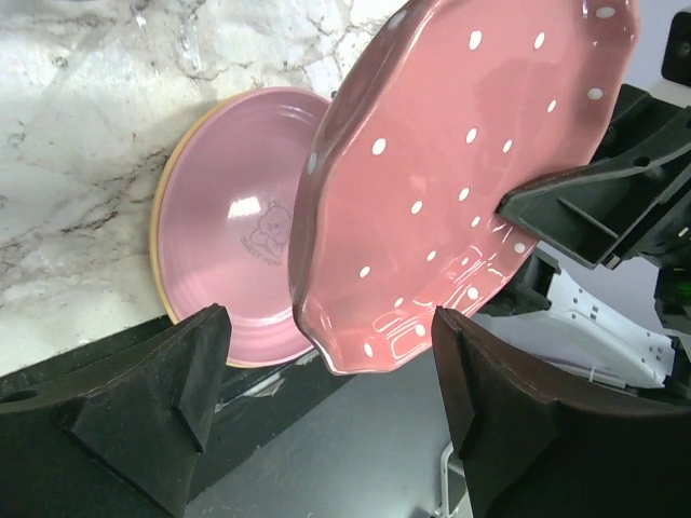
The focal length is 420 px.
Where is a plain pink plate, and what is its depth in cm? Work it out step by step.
Location: (229, 196)
Edges: (228, 362), (248, 94)
Span in the image = sqrt((248 - 228)^2 + (362 - 94)^2) = 269 px
Real span ≈ 17.6 cm
Distance from the camera = focal length * real span / span in the image = 420 * 17.6 / 269 = 27.5 cm
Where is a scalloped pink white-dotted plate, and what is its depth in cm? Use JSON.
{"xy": [473, 97], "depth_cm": 15.8}
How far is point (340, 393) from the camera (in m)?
0.453
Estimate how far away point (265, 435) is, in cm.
37.0
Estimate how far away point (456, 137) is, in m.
0.166
